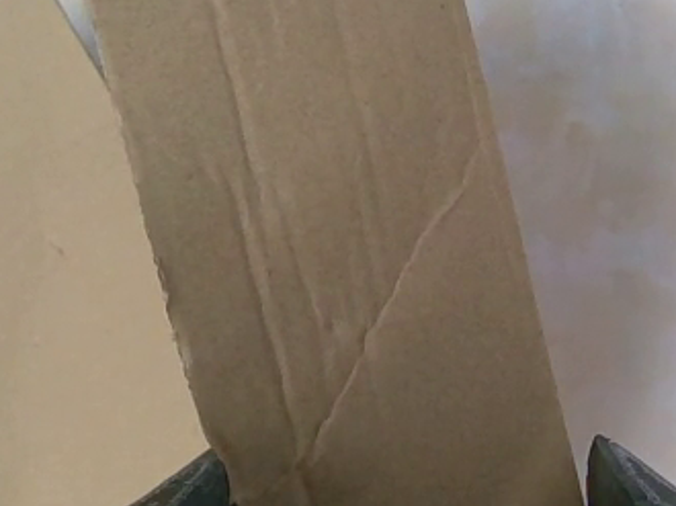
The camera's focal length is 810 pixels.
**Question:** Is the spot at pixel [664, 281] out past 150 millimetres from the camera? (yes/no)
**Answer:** yes

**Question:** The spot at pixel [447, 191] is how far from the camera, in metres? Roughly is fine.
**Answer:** 0.13 metres

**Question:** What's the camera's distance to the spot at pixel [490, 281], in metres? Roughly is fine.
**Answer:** 0.13 metres

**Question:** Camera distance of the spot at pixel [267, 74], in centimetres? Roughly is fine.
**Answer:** 13 centimetres

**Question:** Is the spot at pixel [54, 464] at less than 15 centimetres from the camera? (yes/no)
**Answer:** no

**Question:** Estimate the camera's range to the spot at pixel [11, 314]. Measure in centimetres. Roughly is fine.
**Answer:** 33 centimetres

